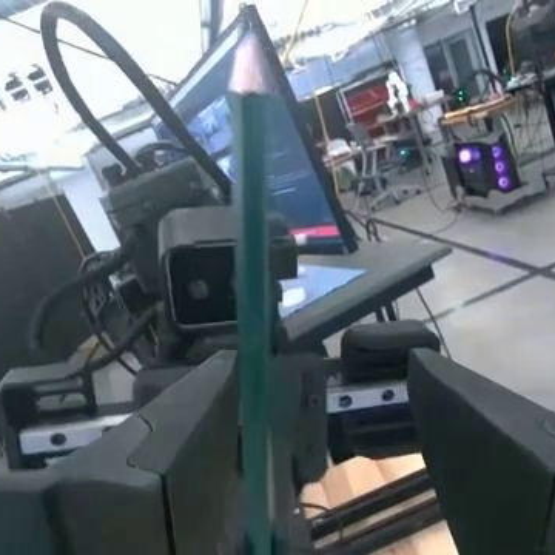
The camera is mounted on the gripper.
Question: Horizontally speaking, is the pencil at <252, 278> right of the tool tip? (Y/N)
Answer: N

